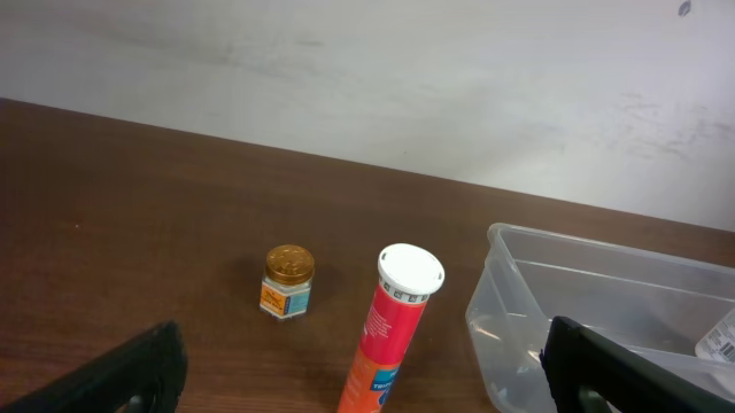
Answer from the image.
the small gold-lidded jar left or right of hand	left
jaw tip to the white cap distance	3.5 inches
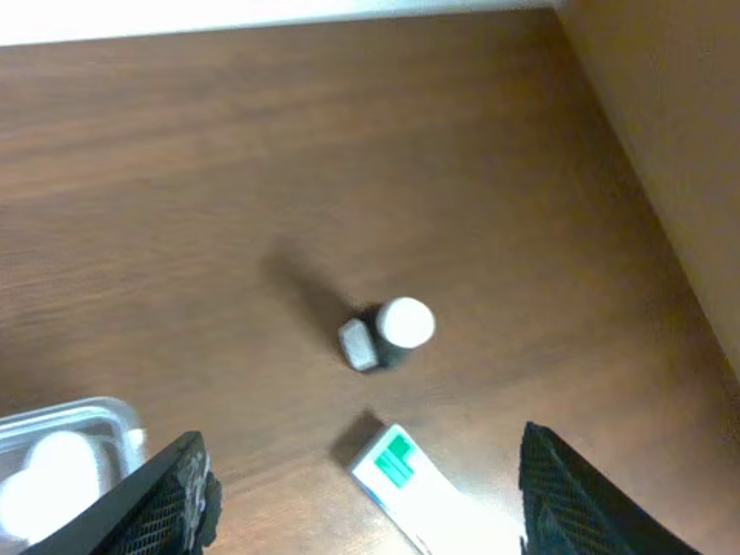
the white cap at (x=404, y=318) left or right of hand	right
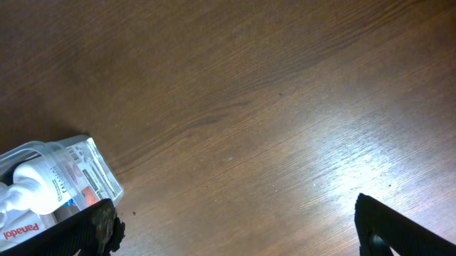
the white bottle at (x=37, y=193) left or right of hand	left
